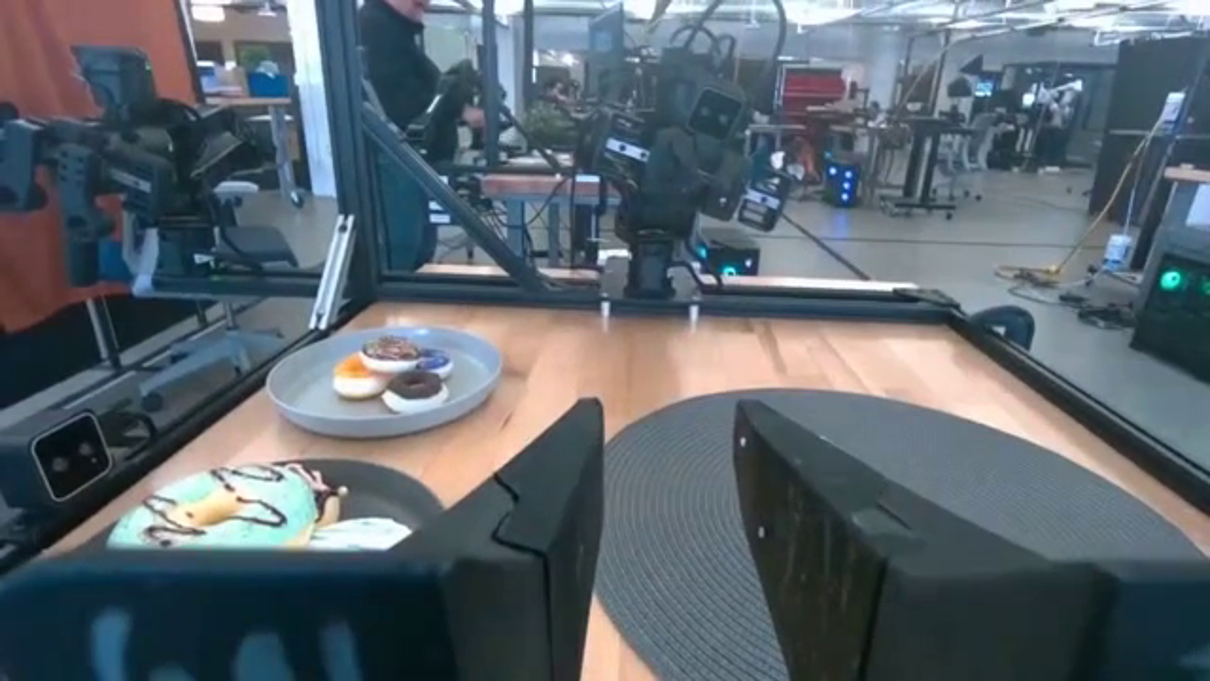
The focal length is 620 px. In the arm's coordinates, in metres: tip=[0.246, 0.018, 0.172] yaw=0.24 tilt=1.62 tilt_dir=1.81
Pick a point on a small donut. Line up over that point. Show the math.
Small donut: at (388, 352)
Where the gripper would land: below the picture
Gap right in the picture ≈ -0.186 m
Gap up in the picture ≈ 0.386 m
Picture right, in the arm's axes = (cos(yaw), sin(yaw)) = (cos(0.24), sin(0.24)) = (0.971, 0.238)
Picture up, in the arm's axes = (-sin(yaw), cos(yaw)) = (-0.238, 0.971)
Move = gap right × picture right + gap up × picture up = -0.186 × (0.971, 0.238) + 0.386 × (-0.238, 0.971) = (-0.272, 0.331) m
New position = tip + move = (0.246, 0.018) + (-0.272, 0.331) = (-0.026, 0.349) m
Distance to move = √((-0.272)² + 0.331²) = 0.428 m
Lined up to begin with (within 0.02 m)? 0.428 ≥ 0.02, so no
